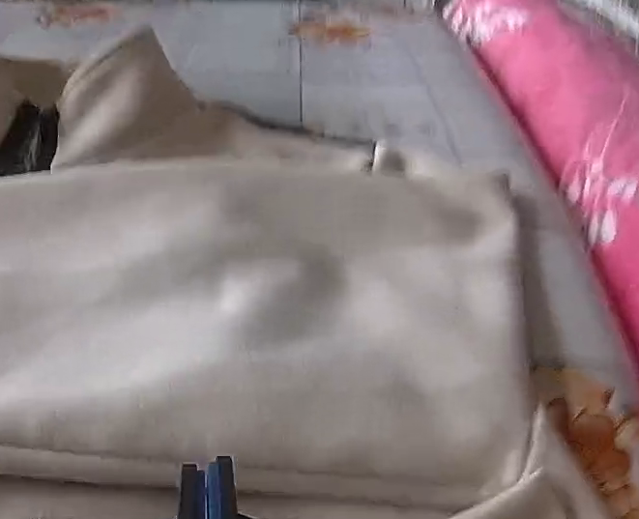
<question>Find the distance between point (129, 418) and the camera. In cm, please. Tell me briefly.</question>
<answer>Measured from the camera, point (129, 418) is 17.5 cm away.</answer>
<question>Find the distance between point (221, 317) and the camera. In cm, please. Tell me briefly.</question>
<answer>Measured from the camera, point (221, 317) is 21.5 cm away.</answer>
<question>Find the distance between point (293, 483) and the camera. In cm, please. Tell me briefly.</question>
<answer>Measured from the camera, point (293, 483) is 17.5 cm away.</answer>
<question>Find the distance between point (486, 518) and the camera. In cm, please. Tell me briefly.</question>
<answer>Measured from the camera, point (486, 518) is 16.3 cm away.</answer>
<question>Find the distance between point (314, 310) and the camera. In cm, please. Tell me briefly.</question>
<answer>Measured from the camera, point (314, 310) is 22.4 cm away.</answer>
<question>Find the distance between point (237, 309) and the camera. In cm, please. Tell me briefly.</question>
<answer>Measured from the camera, point (237, 309) is 22.0 cm away.</answer>
